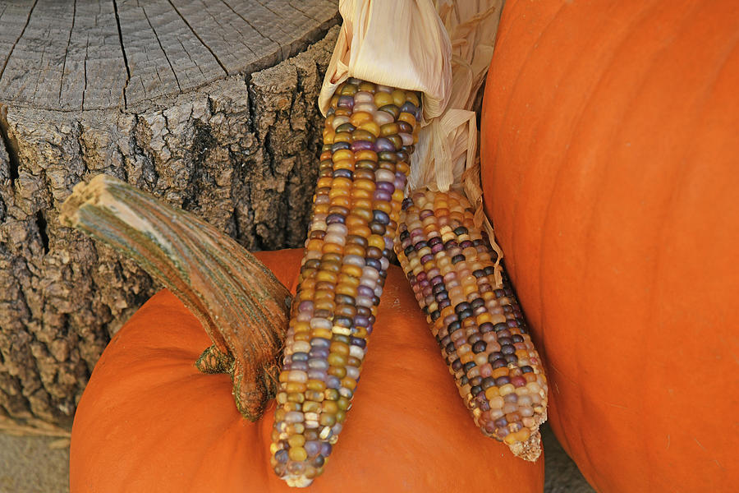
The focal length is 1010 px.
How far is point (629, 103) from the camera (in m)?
0.434
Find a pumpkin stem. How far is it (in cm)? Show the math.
Position in the image: (195, 280)
Edges: (94, 179), (277, 366)
Size in the image = √((277 - 94)² + (366 - 179)²) = 262 px
Physical size ≈ 11.5 cm
Distance from the camera = focal length × physical size / size in the image = 1010 × 11.5 / 262 = 44.3 cm
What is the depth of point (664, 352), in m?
0.443
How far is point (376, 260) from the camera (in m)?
0.474
